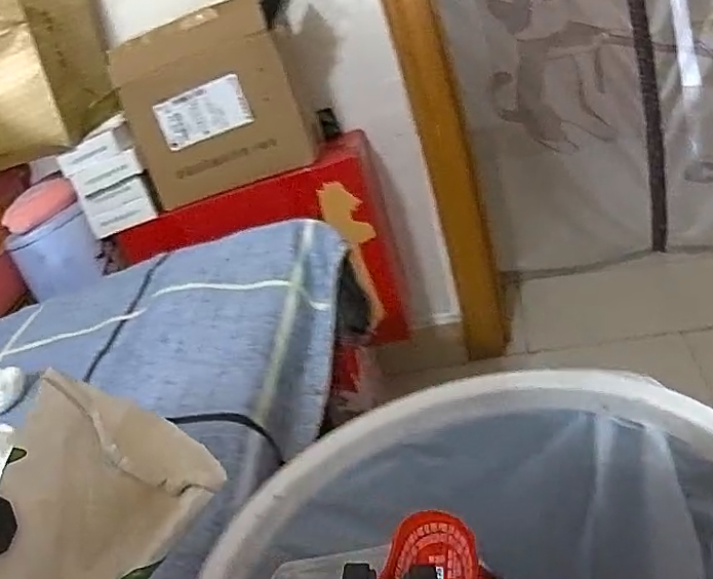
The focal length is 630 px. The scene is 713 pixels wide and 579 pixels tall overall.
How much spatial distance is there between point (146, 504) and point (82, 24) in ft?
3.185

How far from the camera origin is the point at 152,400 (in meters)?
0.359

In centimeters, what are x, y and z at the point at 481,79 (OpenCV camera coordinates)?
(24.3, -43.1, 121.3)

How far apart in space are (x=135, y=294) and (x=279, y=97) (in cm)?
41.6

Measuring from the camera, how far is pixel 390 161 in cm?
104.0

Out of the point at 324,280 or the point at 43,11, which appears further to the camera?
the point at 43,11

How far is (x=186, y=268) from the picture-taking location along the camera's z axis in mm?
536

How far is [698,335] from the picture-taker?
1078 mm

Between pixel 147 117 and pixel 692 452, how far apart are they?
0.832 meters

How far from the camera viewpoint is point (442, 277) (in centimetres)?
112.7

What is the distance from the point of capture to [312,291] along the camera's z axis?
1.572 ft

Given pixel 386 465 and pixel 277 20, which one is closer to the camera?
pixel 386 465

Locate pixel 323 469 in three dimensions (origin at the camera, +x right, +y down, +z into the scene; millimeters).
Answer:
(-15, 81, 277)

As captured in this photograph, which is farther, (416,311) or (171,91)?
(416,311)

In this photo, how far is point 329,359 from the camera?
42.7 cm

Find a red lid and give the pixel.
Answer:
(438, 558)

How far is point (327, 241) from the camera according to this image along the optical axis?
53.2 cm

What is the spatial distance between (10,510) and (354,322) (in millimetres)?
531
